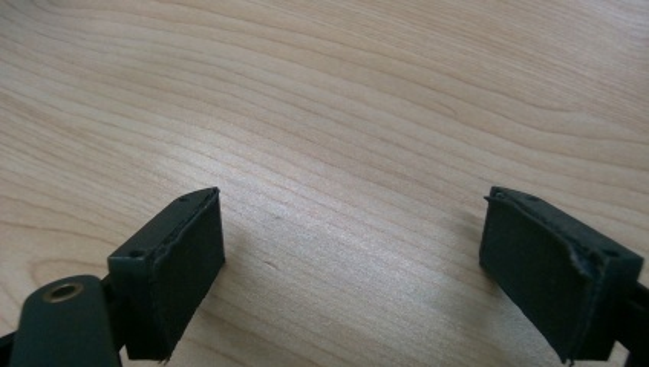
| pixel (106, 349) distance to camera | 4.5 cm |
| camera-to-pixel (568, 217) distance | 6.8 cm |
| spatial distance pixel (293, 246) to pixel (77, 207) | 7.5 cm |
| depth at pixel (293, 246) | 10.4 cm |
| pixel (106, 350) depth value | 4.5 cm |
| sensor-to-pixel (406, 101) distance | 12.5 cm |
